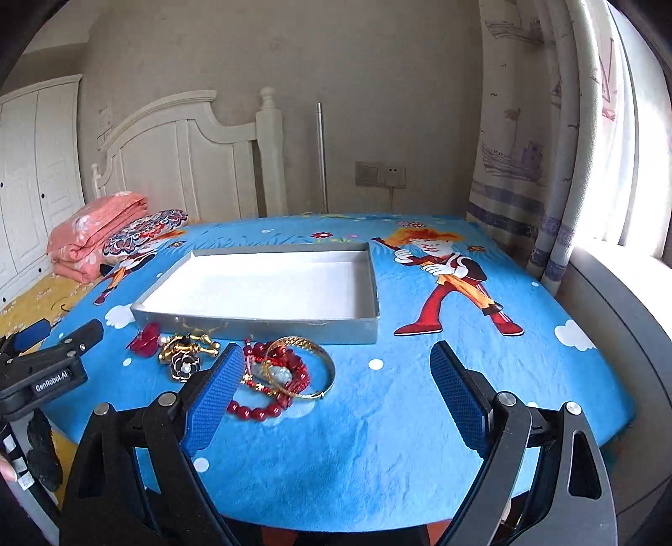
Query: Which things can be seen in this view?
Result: A shallow box, red beads, bangles, gold-coloured ornaments, a blue cartoon table cover, black and blue grippers, a bed with pink bedding, a white wardrobe, curtains and wall sockets.
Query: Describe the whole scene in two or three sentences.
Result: A table with a blue cartoon-print cover stands in a bedroom, holding an open, empty shallow box and a small pile of jewellery. Black gripper jaws with blue ribbed pads reach in from the near edge. Behind the table are a white headboard, folded pink bedding, a white wardrobe and a curtained window.
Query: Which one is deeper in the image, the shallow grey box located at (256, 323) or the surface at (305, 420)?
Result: shallow grey box located at (256, 323)
